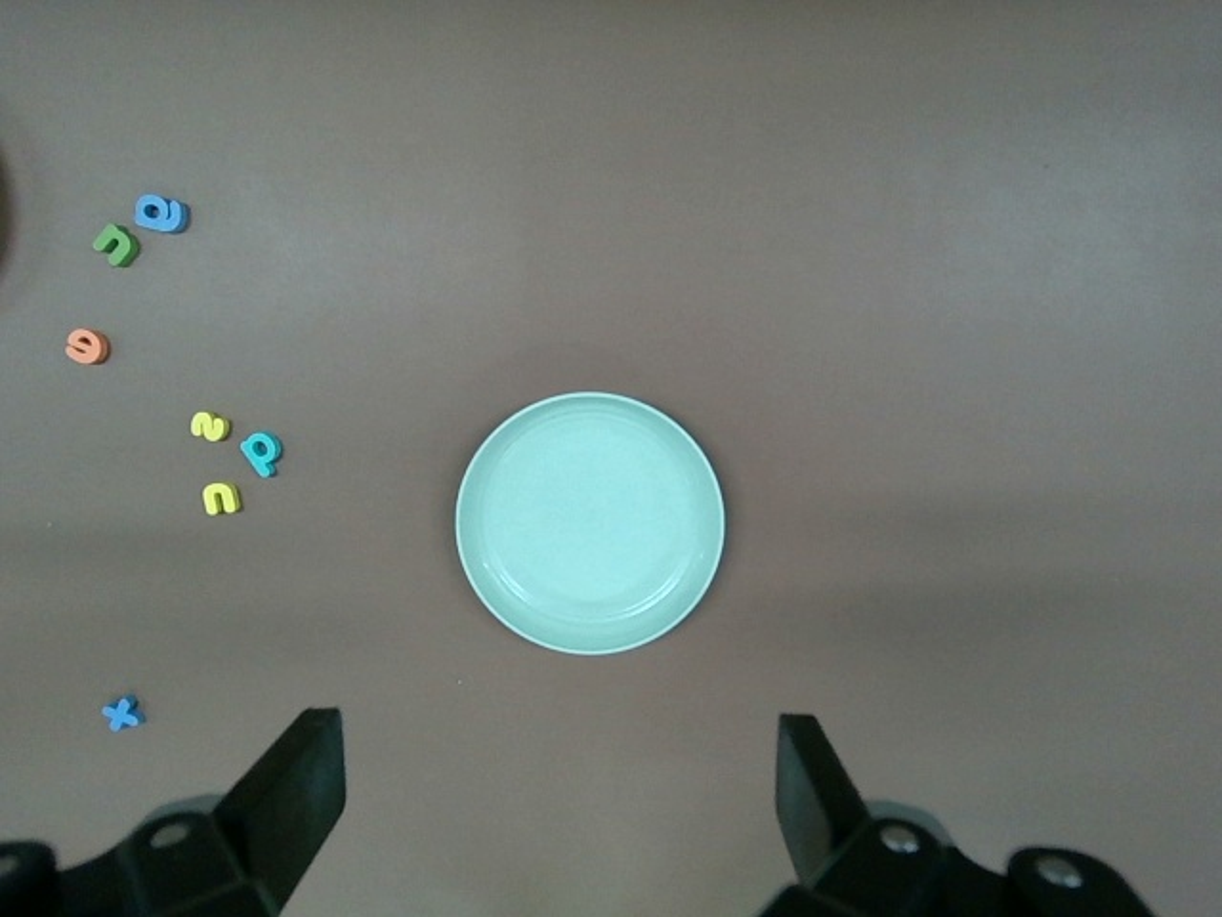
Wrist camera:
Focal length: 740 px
For my lab report, what is the width of the blue plate at (592, 514)?
It measures about 7.8 in.
the depth at the blue plate at (592, 514)?
22.2 in.
